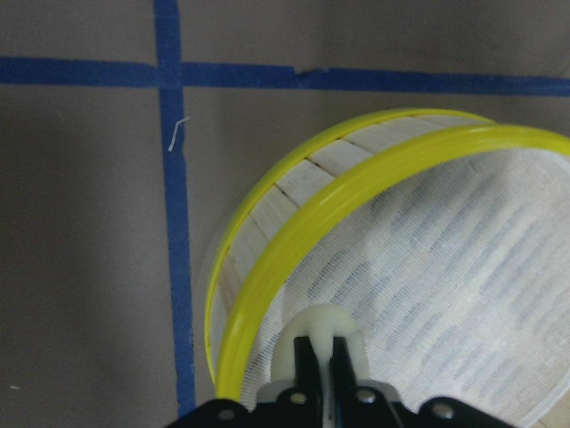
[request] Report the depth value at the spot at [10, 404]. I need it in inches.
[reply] 8.0 inches
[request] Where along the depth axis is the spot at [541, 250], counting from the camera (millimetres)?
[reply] 223 millimetres
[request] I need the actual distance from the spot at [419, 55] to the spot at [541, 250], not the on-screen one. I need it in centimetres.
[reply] 12.4 centimetres
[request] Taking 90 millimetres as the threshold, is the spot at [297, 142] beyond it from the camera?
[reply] yes
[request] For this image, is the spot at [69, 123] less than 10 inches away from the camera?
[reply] yes
